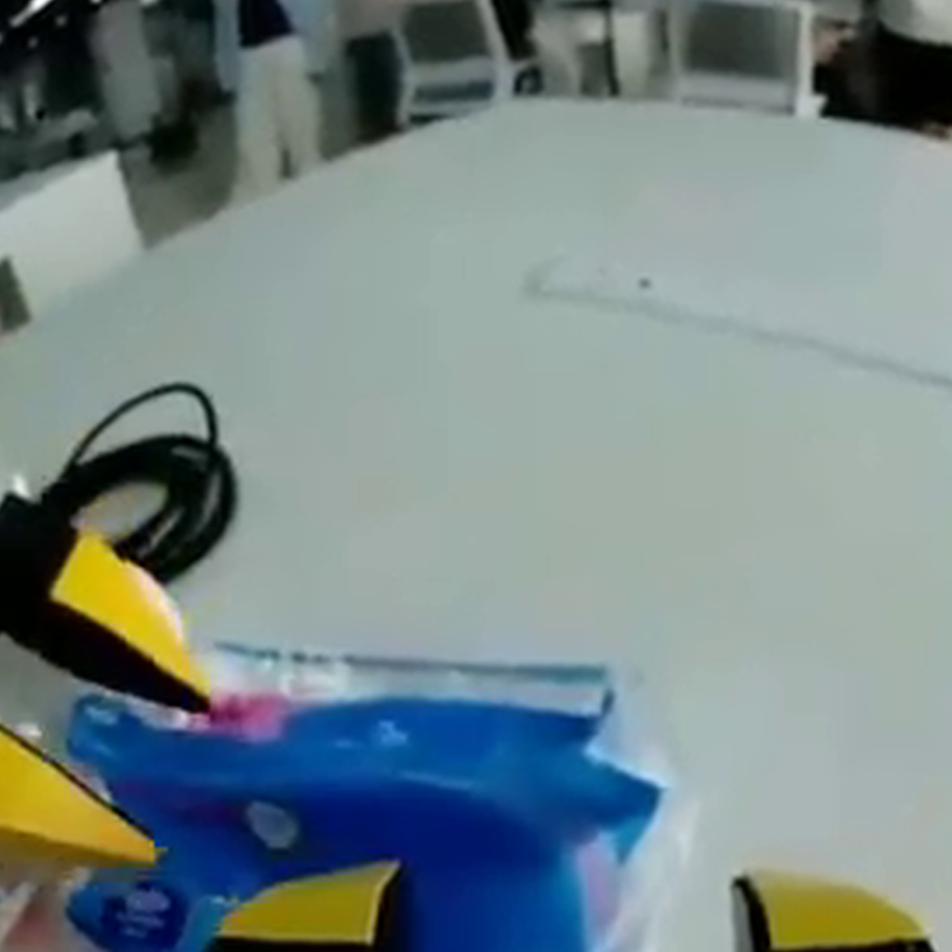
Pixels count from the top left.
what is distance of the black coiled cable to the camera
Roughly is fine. The depth is 0.27 meters.
